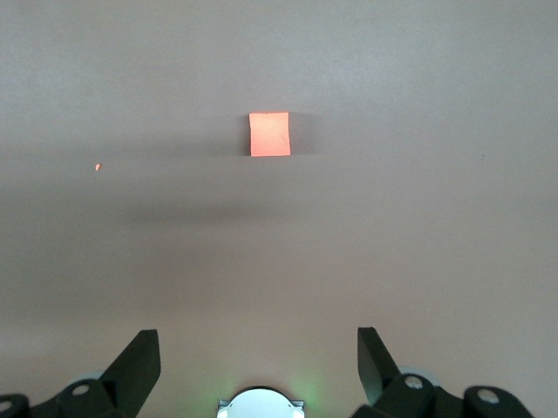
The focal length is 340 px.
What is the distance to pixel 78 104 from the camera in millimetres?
544

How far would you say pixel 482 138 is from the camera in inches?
21.86

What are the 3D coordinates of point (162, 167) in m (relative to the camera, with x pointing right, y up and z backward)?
(-0.203, 0.073, -0.576)

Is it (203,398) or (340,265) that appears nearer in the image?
(340,265)

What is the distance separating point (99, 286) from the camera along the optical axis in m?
0.650

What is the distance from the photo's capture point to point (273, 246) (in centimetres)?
62.0

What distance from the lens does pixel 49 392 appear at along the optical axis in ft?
2.404

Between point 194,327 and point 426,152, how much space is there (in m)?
0.546

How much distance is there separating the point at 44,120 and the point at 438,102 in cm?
64.6

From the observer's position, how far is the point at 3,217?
0.606 meters

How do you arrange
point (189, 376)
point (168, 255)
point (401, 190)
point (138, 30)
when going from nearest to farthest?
point (138, 30) < point (401, 190) < point (168, 255) < point (189, 376)

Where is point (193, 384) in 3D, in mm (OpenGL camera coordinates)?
(-190, -376, -722)

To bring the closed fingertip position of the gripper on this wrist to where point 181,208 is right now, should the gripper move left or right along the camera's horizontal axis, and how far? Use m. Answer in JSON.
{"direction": "left", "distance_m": 0.166}

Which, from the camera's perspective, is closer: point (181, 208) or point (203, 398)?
point (181, 208)

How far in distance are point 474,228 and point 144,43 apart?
63.8cm

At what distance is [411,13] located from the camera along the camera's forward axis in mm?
500

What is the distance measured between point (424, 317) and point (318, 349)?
221 mm

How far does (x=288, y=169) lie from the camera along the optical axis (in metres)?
0.576

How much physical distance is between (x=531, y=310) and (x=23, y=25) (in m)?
1.016

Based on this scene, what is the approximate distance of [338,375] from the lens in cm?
71.1

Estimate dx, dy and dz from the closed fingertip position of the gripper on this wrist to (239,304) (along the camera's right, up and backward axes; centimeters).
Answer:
(-7.1, -12.4, -49.4)

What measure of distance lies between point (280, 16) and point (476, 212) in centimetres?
46.6

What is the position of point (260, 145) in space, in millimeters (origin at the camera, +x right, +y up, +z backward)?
(-31, 97, -505)

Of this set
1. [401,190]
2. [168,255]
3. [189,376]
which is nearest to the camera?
[401,190]

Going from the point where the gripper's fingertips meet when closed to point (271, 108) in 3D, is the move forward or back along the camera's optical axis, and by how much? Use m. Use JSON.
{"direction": "forward", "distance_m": 0.381}

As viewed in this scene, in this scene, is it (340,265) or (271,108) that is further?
(340,265)

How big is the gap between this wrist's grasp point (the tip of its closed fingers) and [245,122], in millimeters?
441
